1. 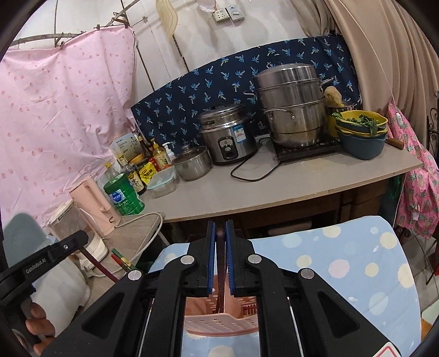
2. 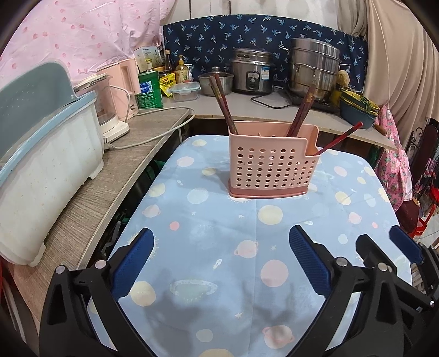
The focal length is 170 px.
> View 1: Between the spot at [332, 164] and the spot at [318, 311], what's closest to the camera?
spot at [318, 311]
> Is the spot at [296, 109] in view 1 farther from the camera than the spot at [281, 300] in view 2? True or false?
True.
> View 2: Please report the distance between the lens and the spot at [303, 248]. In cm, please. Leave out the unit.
8.7
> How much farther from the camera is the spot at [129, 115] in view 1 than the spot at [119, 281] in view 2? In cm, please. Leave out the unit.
92.1
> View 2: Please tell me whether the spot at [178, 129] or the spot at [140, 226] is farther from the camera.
spot at [178, 129]
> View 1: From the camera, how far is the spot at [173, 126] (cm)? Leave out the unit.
104.9
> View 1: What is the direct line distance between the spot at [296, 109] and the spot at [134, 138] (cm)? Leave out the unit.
101.6
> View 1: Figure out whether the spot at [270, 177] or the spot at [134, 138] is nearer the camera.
spot at [270, 177]
